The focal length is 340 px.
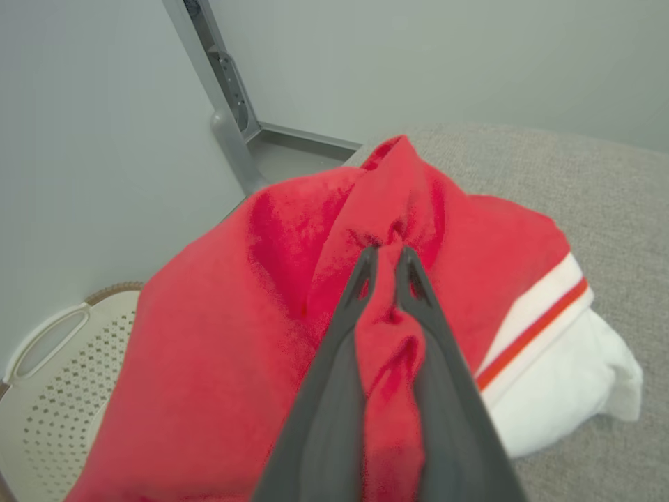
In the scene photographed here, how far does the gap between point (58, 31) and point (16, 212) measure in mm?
194

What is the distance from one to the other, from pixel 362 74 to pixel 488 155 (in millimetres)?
431

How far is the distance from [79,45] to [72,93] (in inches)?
2.01

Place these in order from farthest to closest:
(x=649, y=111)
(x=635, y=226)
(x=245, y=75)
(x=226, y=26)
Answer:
(x=245, y=75)
(x=226, y=26)
(x=649, y=111)
(x=635, y=226)

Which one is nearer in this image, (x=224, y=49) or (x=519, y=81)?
(x=519, y=81)

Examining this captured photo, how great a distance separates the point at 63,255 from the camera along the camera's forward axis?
447 mm

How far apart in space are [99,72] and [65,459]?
51.3 centimetres

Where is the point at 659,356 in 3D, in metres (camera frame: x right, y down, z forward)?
(0.146, 0.048, 0.134)

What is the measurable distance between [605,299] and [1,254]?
55.1 centimetres

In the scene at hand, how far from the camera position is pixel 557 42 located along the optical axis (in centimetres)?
40.5

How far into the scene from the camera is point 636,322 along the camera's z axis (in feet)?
0.476

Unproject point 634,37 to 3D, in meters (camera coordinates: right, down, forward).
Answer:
(0.369, -0.264, 0.356)

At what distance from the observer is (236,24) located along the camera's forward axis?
0.651 meters

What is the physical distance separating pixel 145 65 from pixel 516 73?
19.78 inches

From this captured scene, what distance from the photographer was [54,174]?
408 millimetres

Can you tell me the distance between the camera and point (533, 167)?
0.746 ft

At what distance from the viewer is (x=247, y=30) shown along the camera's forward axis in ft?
2.130

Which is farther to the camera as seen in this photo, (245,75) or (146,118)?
(245,75)

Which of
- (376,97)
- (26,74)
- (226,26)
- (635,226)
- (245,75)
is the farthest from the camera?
(245,75)

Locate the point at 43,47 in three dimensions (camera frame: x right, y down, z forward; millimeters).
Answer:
(-291, -203, 354)

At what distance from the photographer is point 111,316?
52.1 cm

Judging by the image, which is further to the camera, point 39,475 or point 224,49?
point 224,49

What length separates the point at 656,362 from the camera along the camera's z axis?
0.435 feet
